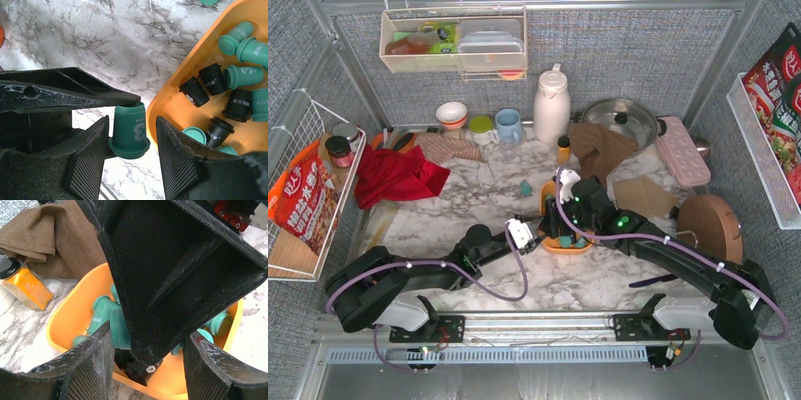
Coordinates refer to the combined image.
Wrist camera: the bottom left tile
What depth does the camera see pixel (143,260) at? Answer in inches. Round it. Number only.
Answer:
4
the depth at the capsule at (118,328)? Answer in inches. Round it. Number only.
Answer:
5
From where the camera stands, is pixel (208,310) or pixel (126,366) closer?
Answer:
pixel (208,310)
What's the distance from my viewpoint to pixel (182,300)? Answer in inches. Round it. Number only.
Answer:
4
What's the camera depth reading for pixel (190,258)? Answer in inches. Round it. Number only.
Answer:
4
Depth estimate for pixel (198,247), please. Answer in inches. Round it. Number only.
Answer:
3
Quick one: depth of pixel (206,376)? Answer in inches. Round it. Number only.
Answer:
3
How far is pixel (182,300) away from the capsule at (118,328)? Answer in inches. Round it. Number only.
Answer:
2
